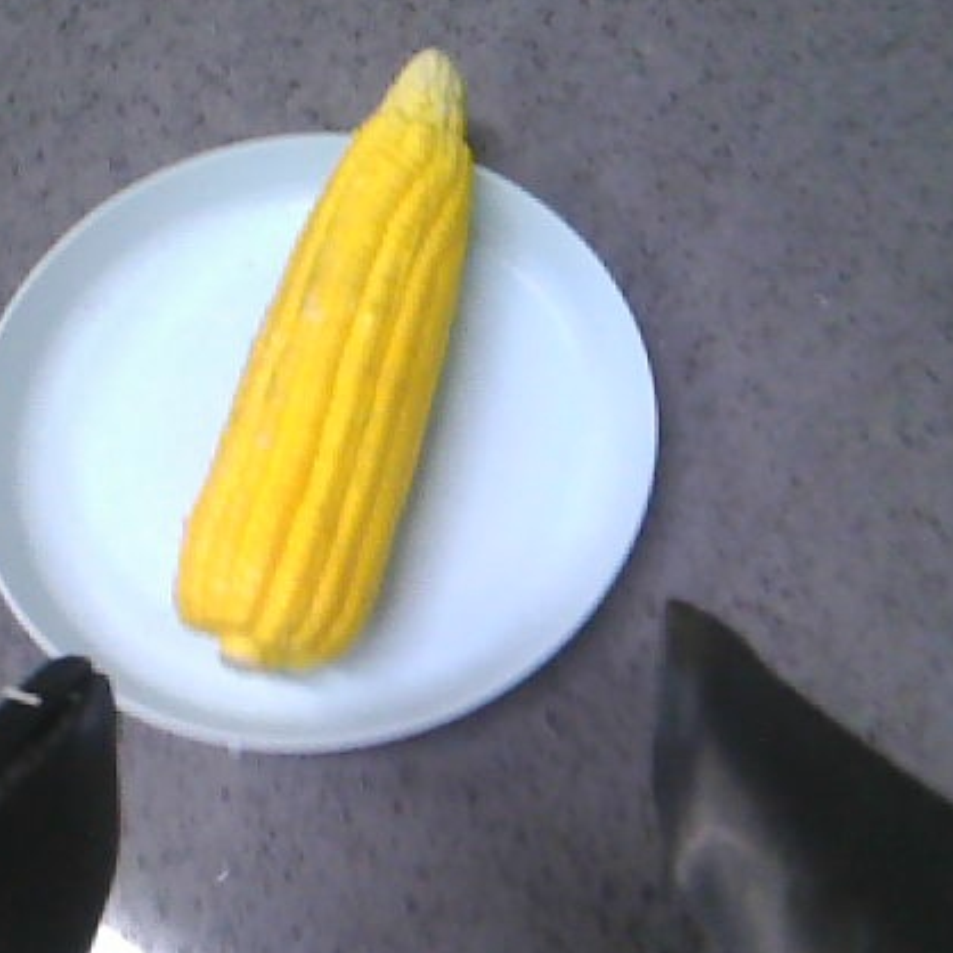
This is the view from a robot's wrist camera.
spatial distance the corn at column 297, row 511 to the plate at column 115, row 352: 9.9 cm.
